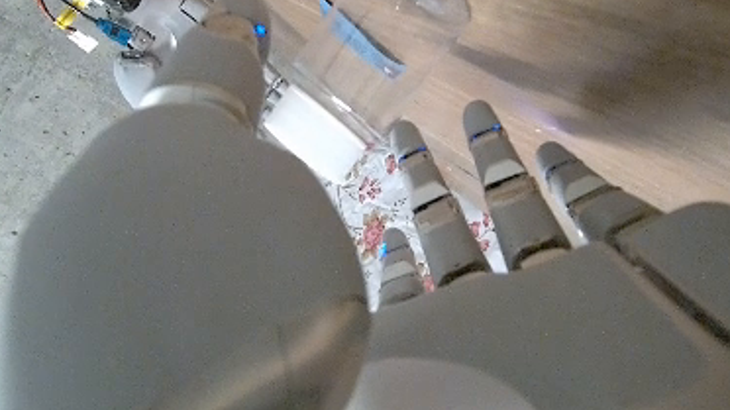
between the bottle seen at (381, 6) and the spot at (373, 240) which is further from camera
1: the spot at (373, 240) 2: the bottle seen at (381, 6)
1
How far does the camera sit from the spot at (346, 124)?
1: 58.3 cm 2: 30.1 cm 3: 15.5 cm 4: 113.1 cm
3
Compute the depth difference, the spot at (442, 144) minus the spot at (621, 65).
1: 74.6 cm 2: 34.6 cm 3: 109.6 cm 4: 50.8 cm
2
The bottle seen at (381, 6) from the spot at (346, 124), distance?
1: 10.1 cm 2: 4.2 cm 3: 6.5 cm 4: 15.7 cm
2
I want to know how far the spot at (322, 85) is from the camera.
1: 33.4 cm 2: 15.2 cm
2
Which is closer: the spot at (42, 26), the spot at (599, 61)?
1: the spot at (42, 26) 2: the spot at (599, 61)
2
